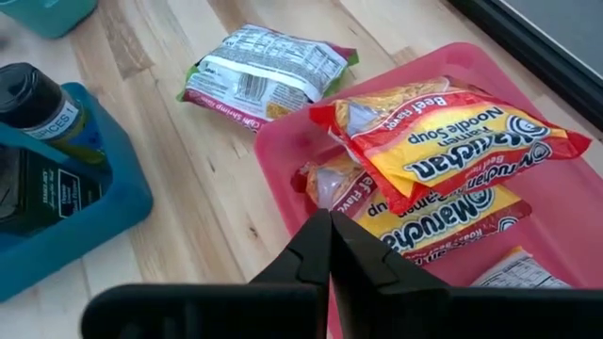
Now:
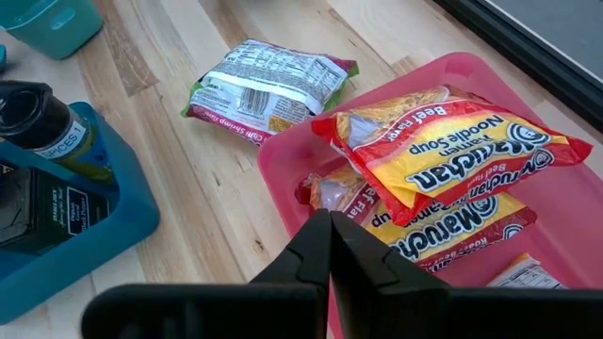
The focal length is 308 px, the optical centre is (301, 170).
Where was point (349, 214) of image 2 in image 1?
[345, 203]
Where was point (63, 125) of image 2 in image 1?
[55, 105]
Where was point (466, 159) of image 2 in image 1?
[465, 150]
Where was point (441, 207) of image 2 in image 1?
[438, 198]
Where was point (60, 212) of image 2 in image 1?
[51, 194]
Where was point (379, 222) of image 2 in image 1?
[375, 212]
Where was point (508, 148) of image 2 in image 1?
[507, 140]
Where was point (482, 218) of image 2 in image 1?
[478, 210]
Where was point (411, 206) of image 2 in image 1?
[408, 195]
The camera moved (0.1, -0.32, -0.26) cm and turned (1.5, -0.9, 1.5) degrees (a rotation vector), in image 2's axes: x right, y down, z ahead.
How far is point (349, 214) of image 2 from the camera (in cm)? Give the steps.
Same point in image 1: (345, 203)
Lens distortion: small
Without the rotation = (345, 203) rotated by (-1.5, 0.9, -1.5) degrees = (351, 210)
Disparity in y = 210 - 214 = -4 px, too small to triangulate
Depth by eye ≈ 21.4 cm
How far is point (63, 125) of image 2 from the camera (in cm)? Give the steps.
Same point in image 1: (55, 105)
Lens distortion: small
Without the rotation = (55, 105) rotated by (-1.5, 0.9, -1.5) degrees = (63, 120)
Disparity in y = 120 - 125 = -5 px, too small to triangulate
Depth by eye ≈ 23.4 cm
